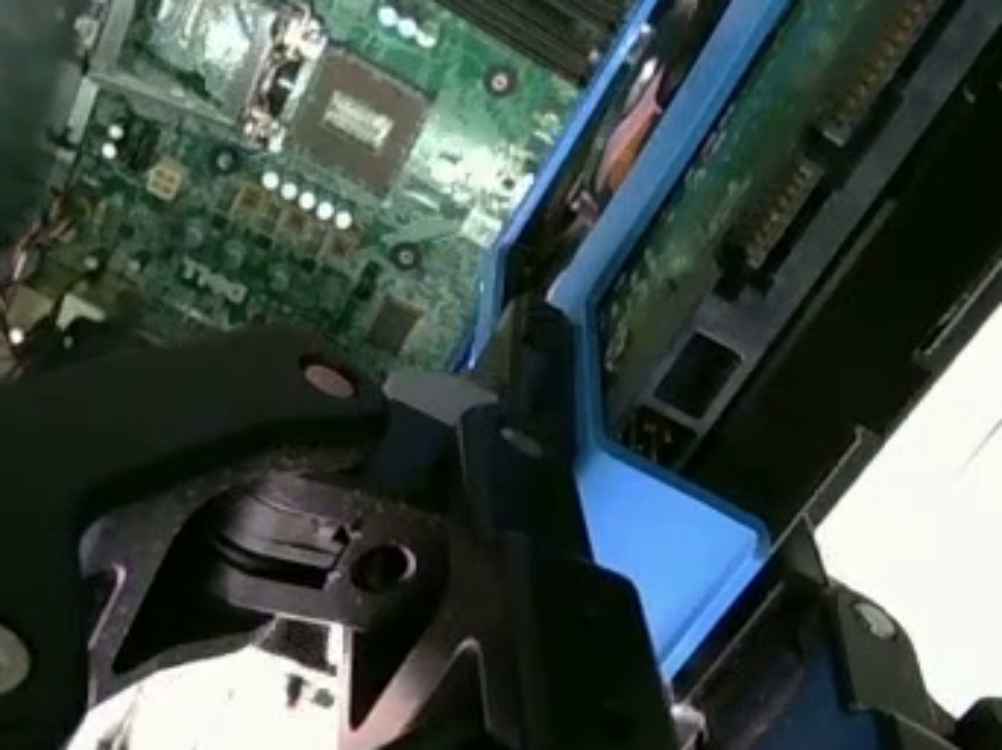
the square processor chip at (358, 124) how wide
Use m. Leave out the unit.
0.041
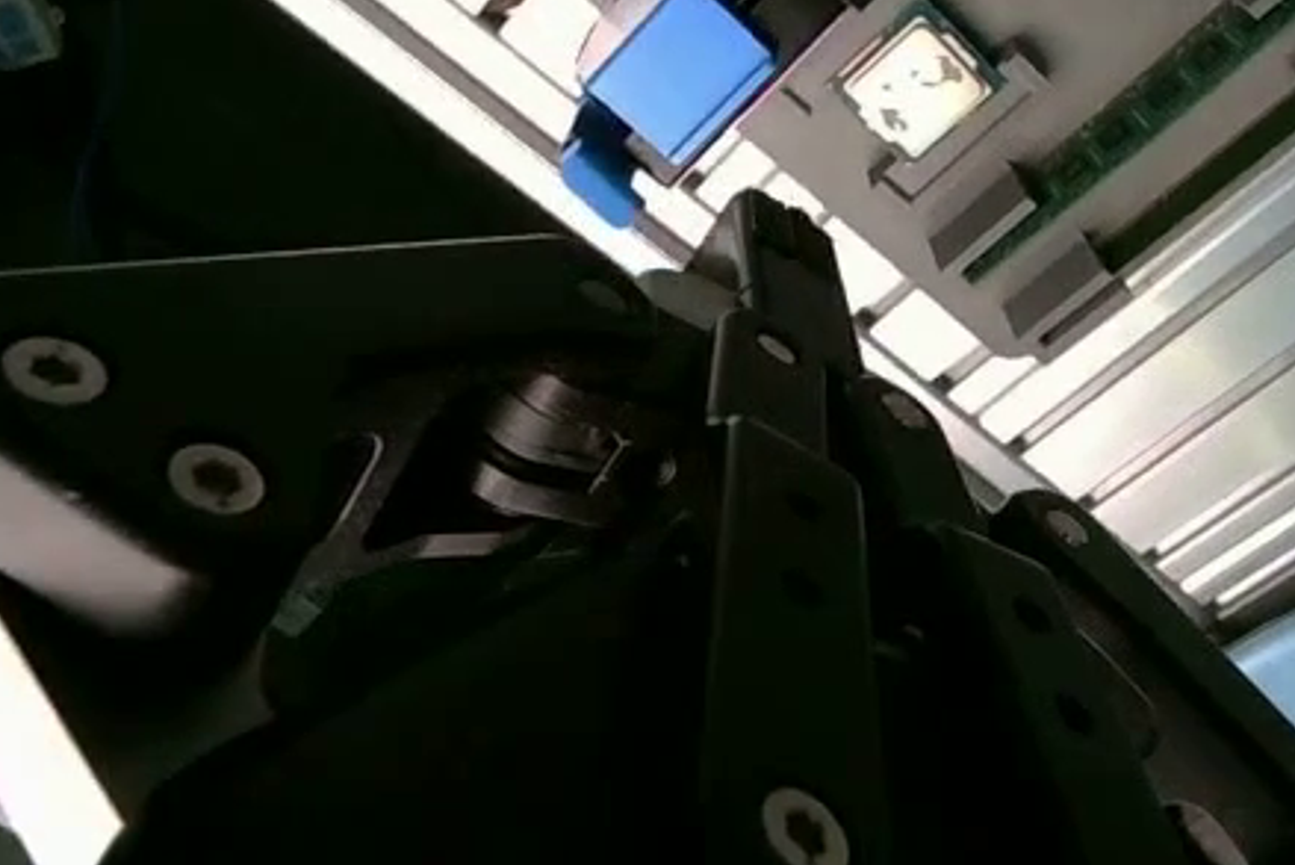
the processor chip at (915, 81) how wide
Use m. Leave out the unit.
0.035
